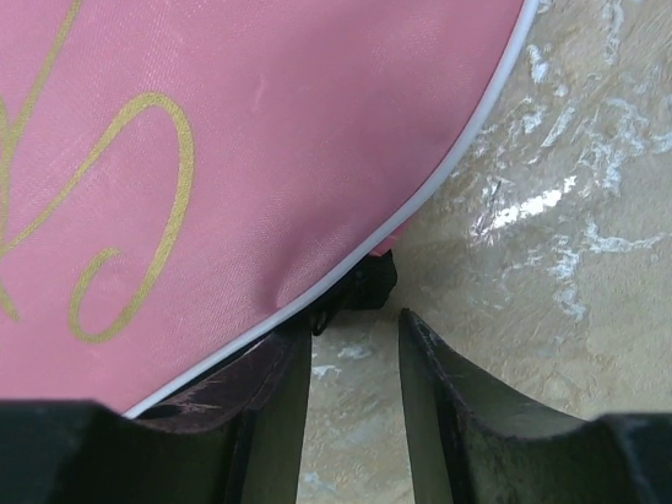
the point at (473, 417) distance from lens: 6.8 centimetres
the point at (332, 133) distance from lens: 12.2 centimetres
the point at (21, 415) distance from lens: 3.4 centimetres
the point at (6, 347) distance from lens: 15.6 centimetres
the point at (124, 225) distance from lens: 14.0 centimetres
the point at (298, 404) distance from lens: 11.5 centimetres
